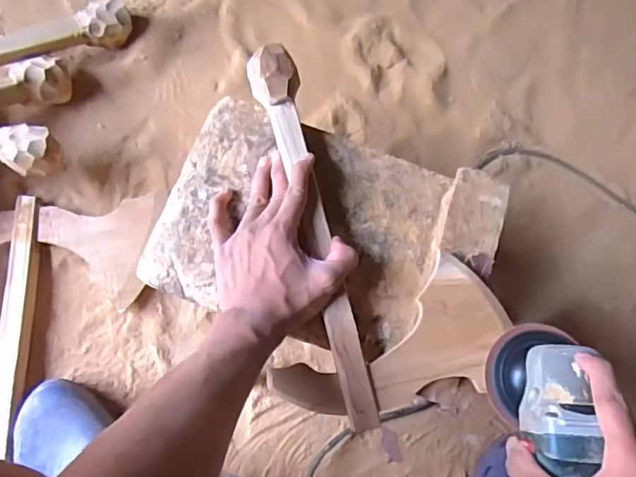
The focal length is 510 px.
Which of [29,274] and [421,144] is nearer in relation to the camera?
[29,274]

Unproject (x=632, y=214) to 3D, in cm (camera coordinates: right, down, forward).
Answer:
(45.0, -3.4, 73.2)

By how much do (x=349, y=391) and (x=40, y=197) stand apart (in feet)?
1.492

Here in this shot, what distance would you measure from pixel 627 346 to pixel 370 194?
447mm

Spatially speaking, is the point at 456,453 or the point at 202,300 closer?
the point at 202,300

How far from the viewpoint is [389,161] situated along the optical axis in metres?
0.542

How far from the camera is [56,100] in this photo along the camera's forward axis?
627 millimetres

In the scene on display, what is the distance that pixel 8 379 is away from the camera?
57.8 cm

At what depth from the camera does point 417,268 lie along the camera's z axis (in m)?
0.519

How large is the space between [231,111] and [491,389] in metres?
0.371

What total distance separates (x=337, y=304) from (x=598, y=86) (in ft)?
1.877

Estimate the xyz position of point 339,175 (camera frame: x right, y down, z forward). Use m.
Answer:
(0.023, -0.065, 0.530)

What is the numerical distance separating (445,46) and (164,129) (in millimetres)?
419

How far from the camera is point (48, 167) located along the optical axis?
1.922ft

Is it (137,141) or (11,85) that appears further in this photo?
(137,141)

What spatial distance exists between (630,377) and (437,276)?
0.399 metres

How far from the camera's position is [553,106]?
2.469ft

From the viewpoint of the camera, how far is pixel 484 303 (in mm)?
491

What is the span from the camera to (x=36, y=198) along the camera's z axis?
2.042 ft

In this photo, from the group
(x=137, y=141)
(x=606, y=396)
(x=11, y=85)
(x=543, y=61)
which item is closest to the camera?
(x=606, y=396)

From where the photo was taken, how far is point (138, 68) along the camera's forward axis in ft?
2.237

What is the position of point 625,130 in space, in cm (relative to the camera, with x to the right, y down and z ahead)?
(45.5, -16.1, 75.8)

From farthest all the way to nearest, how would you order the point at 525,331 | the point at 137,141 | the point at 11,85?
the point at 137,141 → the point at 11,85 → the point at 525,331
